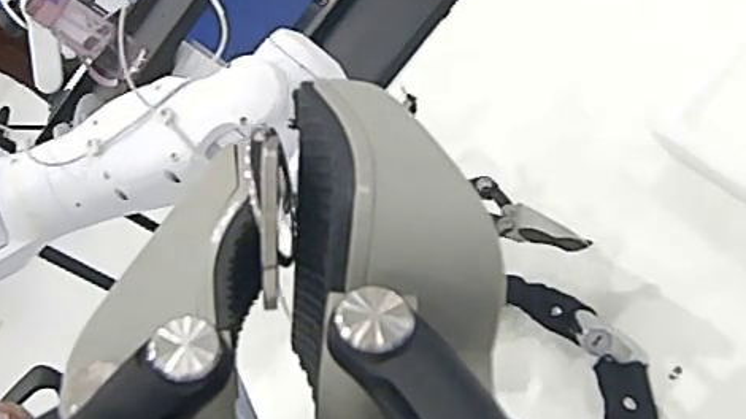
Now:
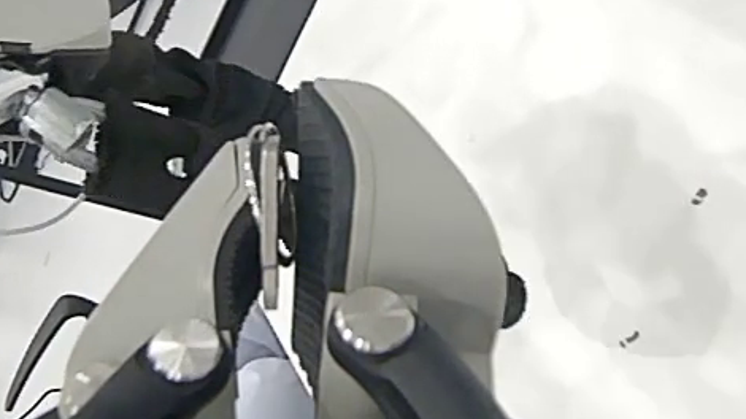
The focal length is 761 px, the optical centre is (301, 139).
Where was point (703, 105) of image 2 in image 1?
[687, 297]
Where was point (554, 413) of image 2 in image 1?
out of view
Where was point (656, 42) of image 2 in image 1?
[653, 237]
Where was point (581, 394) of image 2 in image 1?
out of view
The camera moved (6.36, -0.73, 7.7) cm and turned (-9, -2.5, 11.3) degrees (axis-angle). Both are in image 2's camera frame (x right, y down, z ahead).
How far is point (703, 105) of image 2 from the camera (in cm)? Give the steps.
Same point in image 1: (687, 297)
Lens distortion: too large to triangulate
Depth by eye ≈ 40.2 cm
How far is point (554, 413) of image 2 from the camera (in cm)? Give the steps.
Same point in image 1: out of view, so can't triangulate
Depth by eye ≈ 42.5 cm
